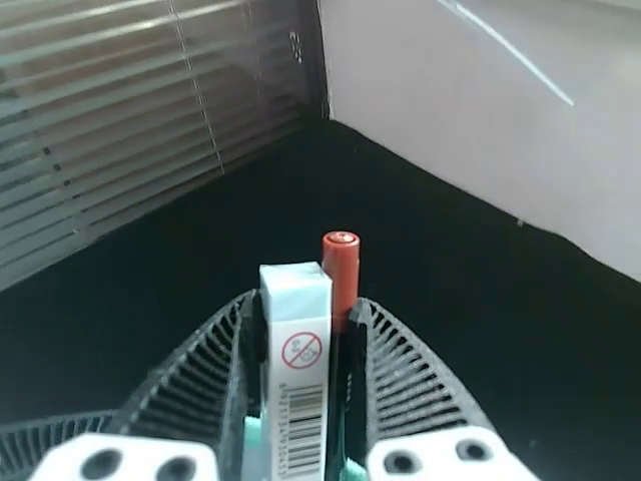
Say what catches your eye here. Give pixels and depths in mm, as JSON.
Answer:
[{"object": "box", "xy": [295, 402], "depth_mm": 118}]

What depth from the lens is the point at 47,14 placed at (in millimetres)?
425

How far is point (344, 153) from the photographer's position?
67.2 cm

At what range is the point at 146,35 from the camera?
484 millimetres

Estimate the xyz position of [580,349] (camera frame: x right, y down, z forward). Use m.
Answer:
(0.237, 0.104, 0.412)

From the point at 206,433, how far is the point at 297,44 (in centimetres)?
58.5

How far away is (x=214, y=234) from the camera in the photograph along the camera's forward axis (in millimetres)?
569

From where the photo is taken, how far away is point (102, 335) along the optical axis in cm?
47.4

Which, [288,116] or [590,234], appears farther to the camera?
[288,116]

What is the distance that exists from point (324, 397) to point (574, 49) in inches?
13.78

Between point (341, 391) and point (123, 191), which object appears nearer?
point (341, 391)

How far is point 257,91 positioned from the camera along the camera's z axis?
596 mm

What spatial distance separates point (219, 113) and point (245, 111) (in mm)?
37

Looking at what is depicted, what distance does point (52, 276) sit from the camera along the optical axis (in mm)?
551

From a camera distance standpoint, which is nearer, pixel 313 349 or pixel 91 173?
pixel 313 349

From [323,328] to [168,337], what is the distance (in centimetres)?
38.6

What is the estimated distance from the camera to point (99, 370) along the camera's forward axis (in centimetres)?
44.3

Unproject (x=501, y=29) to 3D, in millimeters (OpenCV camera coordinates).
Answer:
(154, -171, 383)
